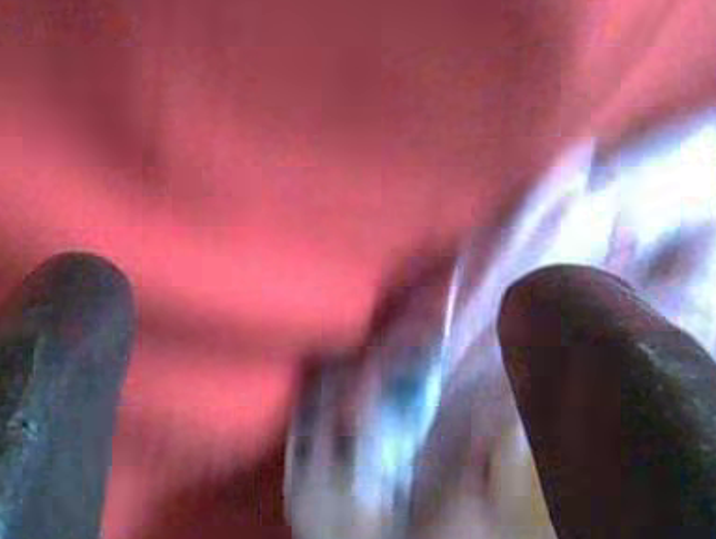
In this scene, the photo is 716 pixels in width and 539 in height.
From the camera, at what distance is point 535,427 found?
0.324 feet

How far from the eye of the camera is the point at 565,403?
0.291ft

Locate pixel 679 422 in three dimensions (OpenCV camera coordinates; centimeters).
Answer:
(2.8, 1.4, 7.1)

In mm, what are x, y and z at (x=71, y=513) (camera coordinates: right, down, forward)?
(-28, 24, 70)

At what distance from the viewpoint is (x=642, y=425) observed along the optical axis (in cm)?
7.3

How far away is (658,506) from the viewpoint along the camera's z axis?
7.0 cm

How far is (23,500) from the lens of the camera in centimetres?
5.9

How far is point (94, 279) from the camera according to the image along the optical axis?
0.090m

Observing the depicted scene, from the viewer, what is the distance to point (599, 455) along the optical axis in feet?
0.263

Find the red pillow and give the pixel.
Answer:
[131,53]

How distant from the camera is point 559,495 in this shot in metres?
0.092

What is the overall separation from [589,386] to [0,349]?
0.201ft
